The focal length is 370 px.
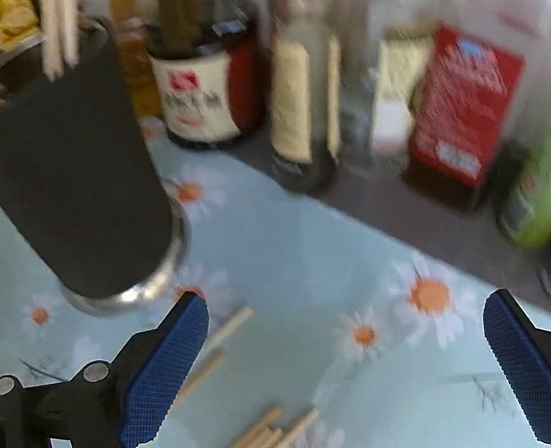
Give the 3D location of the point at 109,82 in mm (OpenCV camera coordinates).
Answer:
(-86, -67, 163)

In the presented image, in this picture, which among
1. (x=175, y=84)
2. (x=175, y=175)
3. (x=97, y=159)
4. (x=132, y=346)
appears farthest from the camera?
(x=175, y=175)

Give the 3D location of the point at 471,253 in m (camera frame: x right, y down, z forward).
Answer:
(0.143, 0.024, 0.246)

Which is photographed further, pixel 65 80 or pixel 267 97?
pixel 267 97

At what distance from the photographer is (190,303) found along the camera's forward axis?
0.11 m

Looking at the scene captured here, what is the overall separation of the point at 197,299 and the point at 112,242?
0.12m

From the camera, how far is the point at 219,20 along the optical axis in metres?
0.25

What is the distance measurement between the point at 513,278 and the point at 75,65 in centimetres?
30.1

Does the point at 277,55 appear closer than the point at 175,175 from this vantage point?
Yes

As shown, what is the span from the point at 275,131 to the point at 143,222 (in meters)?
0.11

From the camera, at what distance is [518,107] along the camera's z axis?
0.18m

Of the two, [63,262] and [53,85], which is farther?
[63,262]

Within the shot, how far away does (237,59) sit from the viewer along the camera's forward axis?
0.900ft

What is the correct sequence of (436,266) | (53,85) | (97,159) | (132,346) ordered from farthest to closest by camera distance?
(436,266) → (97,159) → (53,85) → (132,346)

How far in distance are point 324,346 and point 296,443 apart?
0.207 feet

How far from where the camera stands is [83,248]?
199mm

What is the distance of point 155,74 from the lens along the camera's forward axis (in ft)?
0.93

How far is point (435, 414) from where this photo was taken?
7.16 inches

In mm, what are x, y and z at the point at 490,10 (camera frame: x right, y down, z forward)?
(121, -125, 163)

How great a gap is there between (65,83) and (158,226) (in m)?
0.12

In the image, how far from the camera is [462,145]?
224 mm

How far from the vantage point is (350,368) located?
0.21 meters

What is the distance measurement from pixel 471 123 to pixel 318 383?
189mm
